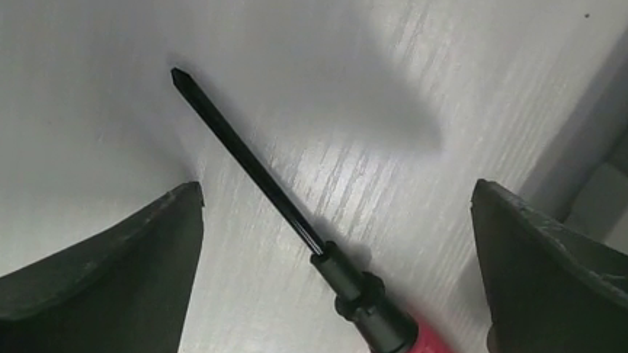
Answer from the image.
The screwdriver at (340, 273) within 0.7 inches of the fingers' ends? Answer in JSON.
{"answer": false}

